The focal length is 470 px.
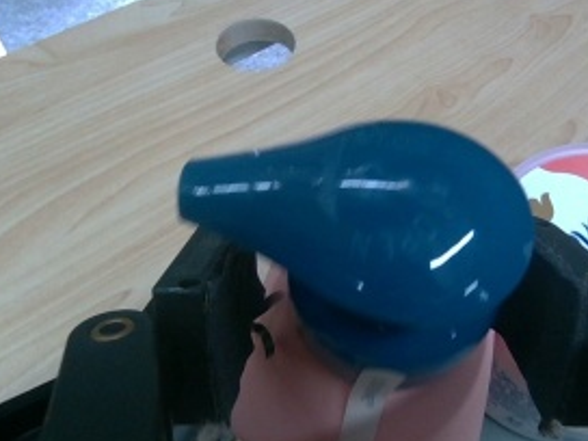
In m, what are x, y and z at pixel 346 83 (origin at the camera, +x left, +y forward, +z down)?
(-0.032, 0.283, -0.083)

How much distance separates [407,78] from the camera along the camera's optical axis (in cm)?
28.3

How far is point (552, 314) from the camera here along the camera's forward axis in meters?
0.077

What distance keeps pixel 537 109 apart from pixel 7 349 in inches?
11.75

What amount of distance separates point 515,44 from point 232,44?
18.6 centimetres

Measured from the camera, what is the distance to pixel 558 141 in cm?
25.4

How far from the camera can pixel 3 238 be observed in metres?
0.239

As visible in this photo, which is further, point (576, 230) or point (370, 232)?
point (576, 230)

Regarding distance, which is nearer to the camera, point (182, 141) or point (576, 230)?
point (576, 230)

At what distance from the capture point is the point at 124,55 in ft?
0.997

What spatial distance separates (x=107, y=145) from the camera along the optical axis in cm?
26.6

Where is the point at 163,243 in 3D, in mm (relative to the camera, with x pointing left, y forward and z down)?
(63, 233, 11)

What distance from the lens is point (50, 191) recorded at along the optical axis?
25.2 cm

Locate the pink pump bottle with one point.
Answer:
(364, 403)

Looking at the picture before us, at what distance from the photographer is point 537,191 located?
15.3 cm

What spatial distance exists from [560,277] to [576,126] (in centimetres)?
23.0

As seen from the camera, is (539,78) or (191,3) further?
(191,3)

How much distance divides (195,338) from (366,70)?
248 millimetres
